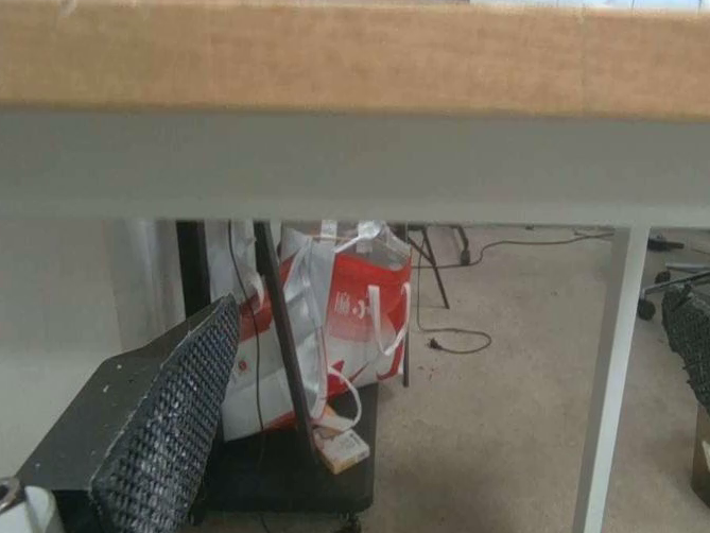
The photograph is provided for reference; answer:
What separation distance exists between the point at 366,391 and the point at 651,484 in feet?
2.400

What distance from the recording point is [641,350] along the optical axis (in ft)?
5.639

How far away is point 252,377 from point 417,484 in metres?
0.430

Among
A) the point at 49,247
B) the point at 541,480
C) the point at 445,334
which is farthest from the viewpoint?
the point at 445,334

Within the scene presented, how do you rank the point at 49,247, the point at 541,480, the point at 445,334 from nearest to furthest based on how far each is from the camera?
1. the point at 49,247
2. the point at 541,480
3. the point at 445,334

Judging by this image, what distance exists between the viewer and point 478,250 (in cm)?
257.2

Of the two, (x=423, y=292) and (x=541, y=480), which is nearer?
(x=541, y=480)

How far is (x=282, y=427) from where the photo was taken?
1.179 meters

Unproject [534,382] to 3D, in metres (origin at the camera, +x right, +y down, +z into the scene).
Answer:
(0.560, 0.274, 1.563)

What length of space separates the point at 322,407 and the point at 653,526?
0.776m

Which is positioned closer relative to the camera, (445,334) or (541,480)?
(541,480)

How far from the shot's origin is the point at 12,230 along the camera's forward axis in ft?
2.995

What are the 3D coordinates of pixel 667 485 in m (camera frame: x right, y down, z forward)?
(0.762, 0.402, 1.175)

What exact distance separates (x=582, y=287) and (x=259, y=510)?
166.5 centimetres

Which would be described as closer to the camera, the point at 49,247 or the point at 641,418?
the point at 49,247

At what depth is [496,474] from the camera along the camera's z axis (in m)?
1.227

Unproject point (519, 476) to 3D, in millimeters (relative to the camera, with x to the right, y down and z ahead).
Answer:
(402, 386, 1218)

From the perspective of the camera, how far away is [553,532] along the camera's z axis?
106.9cm

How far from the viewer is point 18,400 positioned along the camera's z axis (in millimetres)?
986

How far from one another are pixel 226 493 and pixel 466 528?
20.09 inches

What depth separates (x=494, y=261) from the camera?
243.7 centimetres

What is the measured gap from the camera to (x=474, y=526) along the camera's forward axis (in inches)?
43.08
